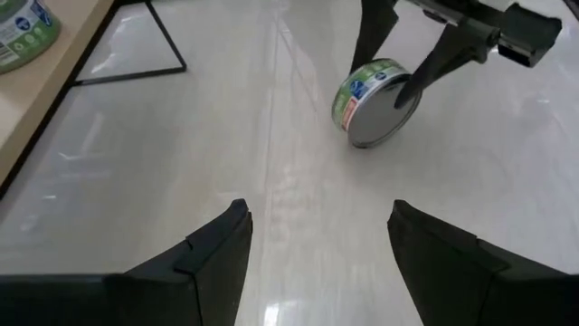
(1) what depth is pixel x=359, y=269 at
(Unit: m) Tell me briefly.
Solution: In camera coordinates, pixel x=359, y=269 has a depth of 0.262 meters.
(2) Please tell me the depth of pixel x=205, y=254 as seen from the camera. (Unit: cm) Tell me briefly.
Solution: Pixel x=205, y=254 has a depth from the camera of 6.7 centimeters.
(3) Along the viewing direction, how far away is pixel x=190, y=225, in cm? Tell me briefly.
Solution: The range from the camera to pixel x=190, y=225 is 31.4 centimeters.
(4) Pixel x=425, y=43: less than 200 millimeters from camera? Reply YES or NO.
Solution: NO.
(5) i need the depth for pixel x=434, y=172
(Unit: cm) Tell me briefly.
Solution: Pixel x=434, y=172 is at a depth of 29.7 centimeters.
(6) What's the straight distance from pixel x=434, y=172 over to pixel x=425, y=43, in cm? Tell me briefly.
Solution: The distance separating pixel x=434, y=172 and pixel x=425, y=43 is roughly 20.1 centimeters.
